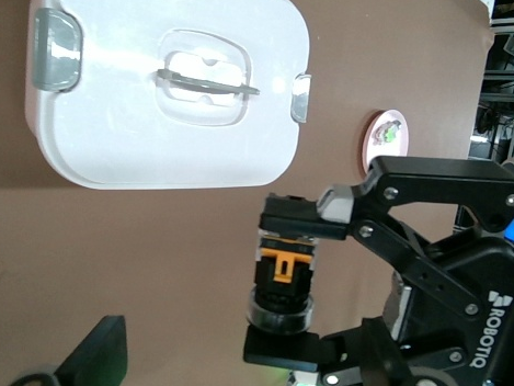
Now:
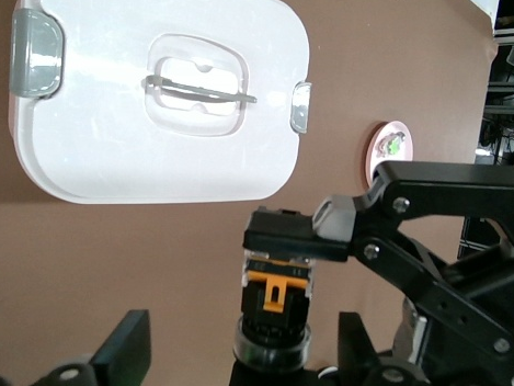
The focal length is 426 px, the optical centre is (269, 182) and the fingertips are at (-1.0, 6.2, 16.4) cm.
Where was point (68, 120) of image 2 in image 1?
[86, 111]
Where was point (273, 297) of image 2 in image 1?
[282, 270]
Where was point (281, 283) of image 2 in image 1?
[289, 258]
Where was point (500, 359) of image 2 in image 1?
[470, 320]
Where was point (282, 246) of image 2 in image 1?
[291, 226]
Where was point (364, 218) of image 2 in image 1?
[360, 204]
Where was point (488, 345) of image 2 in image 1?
[460, 309]
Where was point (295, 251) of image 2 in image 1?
[302, 231]
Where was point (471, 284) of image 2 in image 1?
[449, 259]
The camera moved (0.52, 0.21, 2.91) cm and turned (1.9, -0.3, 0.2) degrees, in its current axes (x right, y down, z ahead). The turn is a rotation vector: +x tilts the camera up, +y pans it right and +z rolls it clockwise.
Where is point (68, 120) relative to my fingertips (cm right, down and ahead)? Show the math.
Same point in image 1: (86, 111)
Lens distortion: small
With the camera's turn undone = (86, 111) rotated by (-1.9, 0.3, -0.2) degrees = (89, 126)
Parallax in x = 89 - 68 = 21 px
Pixels from centre = 89 - 269 = -180 px
Depth = (focal length * move right - pixels from centre * move ahead) / parallax = (426 * 0.52 - (-180) * 2.91) / 21 = (221.52 - (-523.8)) / 21 = 745.32 / 21 = 35.5 cm
Right of the camera ≈ -16.9 cm
Down from the camera ≈ -5.2 cm
From the fingertips = (right, down, depth) - fingertips = (-16.9, -5.2, 35.5) - (-1.0, 6.2, 16.4) = (-15.9, -11.4, 19.1) cm
If I closed now, would that point be between the fingertips? no
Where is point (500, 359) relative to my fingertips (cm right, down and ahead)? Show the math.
Same point in image 1: (470, 320)
Lens distortion: small
With the camera's turn undone = (470, 320) rotated by (-1.9, 0.3, -0.2) degrees = (476, 335)
Parallax in x = 476 - 500 = -24 px
Pixels from centre = 476 - 269 = 207 px
Depth = (focal length * move right - pixels from centre * move ahead) / parallax = (426 * 0.52 - 207 * 2.91) / (-24) = (221.52 - 602.37) / (-24) = -380.85 / (-24) = 15.9 cm
Right of the camera = (x - centre x) * depth / focal length = (500 - 269) * 15.9 / 426 = 8.6 cm
Down from the camera = (y - centre y) * depth / focal length = (359 - 182) * 15.9 / 426 = 6.6 cm
From the fingertips = (right, down, depth) - fingertips = (8.6, 6.6, 15.9) - (-1.0, 6.2, 16.4) = (9.6, 0.4, -0.5) cm
If I closed now, would that point be between the fingertips? no
